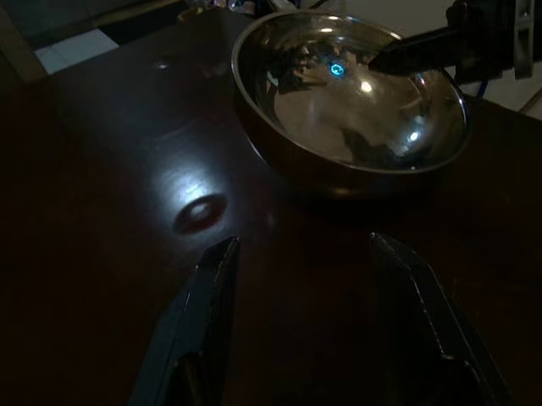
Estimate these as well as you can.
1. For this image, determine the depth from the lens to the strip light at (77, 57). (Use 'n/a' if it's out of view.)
n/a
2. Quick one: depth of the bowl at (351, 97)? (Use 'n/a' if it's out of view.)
Approximately 11.5in.
